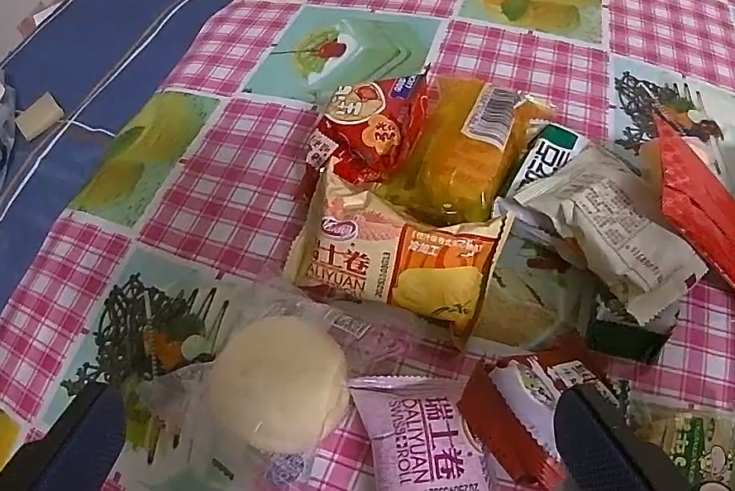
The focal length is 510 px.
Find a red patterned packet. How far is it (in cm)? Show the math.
Pixel: (369, 127)
Endpoints: (329, 101), (414, 142)
Size in pixels = sqrt((414 - 329)^2 + (142 - 101)^2) = 94 px
Real size: about 4.7 cm
Depth = focal length * real size / size in pixels = 510 * 4.7 / 94 = 25.5 cm
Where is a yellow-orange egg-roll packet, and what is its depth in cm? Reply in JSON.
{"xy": [360, 246], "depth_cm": 21.4}
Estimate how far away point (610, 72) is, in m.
0.306
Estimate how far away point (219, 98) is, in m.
0.341
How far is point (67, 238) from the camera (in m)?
0.290
